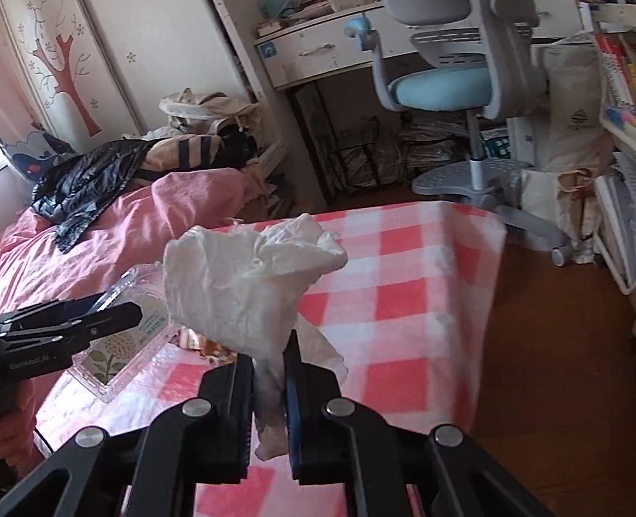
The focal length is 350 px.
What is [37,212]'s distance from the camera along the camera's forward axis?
1090 mm

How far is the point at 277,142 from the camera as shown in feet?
3.938

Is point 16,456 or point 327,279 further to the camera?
point 327,279

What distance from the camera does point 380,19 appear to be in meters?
0.943

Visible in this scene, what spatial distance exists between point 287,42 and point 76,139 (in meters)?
1.226

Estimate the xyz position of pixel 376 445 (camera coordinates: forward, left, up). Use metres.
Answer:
(0.067, -0.014, -0.041)

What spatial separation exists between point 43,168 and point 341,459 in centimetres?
168.3

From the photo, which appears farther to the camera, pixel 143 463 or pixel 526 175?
pixel 526 175

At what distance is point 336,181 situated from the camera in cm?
156.4

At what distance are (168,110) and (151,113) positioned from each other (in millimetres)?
291

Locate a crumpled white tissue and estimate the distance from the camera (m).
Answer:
[247,290], 0.108 m

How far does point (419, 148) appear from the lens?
141.9 cm

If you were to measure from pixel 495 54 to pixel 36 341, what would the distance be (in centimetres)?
75.1

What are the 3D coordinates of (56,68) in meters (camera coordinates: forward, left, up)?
(1.172, 1.276, 0.980)

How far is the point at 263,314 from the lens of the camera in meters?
0.106

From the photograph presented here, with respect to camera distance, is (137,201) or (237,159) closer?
(137,201)

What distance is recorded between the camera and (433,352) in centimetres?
28.6

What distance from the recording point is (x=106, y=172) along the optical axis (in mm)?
868

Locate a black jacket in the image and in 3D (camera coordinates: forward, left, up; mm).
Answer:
(89,187), at (875, 691, 222)
